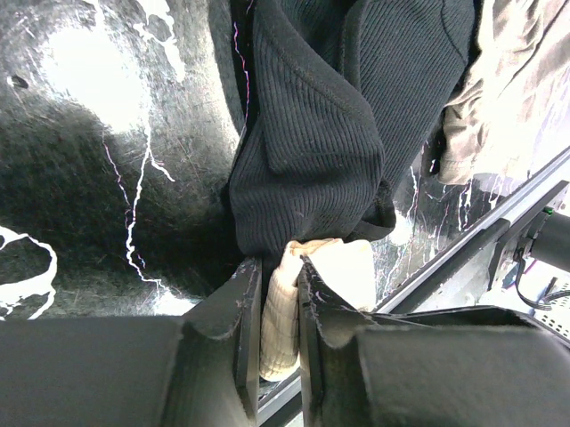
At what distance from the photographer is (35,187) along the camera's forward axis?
9.1 centimetres

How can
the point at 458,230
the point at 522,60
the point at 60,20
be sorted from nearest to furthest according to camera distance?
the point at 60,20 → the point at 522,60 → the point at 458,230

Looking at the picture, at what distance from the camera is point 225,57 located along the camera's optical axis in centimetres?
11.1

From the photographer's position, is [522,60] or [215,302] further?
[522,60]

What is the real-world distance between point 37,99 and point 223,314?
0.230 ft

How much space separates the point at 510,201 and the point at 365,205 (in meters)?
0.305

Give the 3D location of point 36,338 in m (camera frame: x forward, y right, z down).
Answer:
(0.033, -0.024, 0.012)

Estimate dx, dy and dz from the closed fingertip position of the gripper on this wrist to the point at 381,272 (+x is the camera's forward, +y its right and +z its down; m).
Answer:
(0.087, 0.067, 0.019)

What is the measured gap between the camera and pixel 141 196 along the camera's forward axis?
11.0cm

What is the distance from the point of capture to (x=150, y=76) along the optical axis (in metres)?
0.099

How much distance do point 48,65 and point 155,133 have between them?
31 millimetres

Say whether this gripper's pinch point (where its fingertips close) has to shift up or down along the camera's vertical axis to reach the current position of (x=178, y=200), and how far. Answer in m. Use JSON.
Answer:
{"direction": "up", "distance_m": 0.025}

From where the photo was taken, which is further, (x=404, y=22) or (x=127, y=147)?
(x=404, y=22)

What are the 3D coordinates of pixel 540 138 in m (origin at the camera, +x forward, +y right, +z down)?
(0.347, 0.257, -0.080)

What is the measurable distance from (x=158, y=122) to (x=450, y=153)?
0.576 ft

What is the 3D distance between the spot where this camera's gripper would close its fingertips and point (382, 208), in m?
0.055

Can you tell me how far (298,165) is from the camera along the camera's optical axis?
0.126 metres

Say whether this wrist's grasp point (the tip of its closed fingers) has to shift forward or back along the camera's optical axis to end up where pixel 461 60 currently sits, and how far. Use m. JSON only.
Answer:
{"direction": "forward", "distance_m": 0.020}

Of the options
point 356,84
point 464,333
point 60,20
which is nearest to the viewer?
point 464,333

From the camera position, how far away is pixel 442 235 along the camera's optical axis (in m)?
0.278

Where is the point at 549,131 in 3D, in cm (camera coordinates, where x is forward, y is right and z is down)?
(35.8, 27.4, -8.9)

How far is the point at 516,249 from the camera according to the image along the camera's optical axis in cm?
40.9

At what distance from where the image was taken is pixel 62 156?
9.3cm

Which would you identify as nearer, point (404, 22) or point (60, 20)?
point (60, 20)

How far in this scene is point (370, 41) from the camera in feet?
0.442

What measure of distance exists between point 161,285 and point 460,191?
0.235 meters

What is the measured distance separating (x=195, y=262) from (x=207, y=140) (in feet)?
0.155
